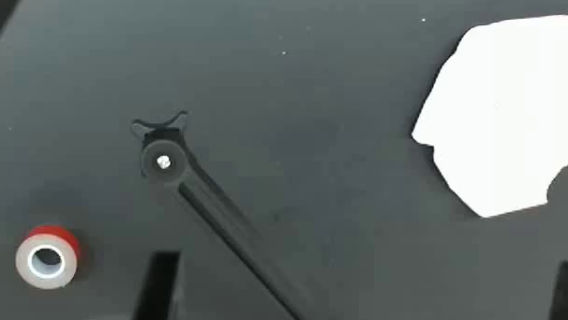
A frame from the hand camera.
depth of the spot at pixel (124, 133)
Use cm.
58.8 cm
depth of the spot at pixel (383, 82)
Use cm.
61.1 cm
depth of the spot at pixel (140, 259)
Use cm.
62.0 cm
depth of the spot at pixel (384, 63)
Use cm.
60.7 cm
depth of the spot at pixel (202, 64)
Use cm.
58.3 cm
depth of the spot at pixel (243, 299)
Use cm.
64.6 cm
